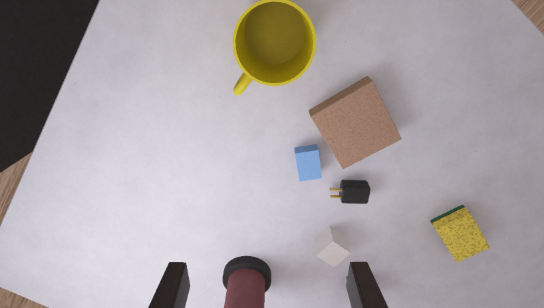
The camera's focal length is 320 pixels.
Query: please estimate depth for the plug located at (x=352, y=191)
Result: approximately 19.3 inches
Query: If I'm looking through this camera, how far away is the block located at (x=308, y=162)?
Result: approximately 18.8 inches
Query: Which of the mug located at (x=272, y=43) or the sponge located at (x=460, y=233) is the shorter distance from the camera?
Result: the mug
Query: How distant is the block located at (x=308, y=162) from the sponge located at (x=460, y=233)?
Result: approximately 11.1 inches
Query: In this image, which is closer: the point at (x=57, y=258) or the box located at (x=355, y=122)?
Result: the box located at (x=355, y=122)
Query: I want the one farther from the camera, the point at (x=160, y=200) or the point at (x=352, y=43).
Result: the point at (x=160, y=200)
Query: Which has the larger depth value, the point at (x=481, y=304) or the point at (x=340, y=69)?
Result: the point at (x=481, y=304)
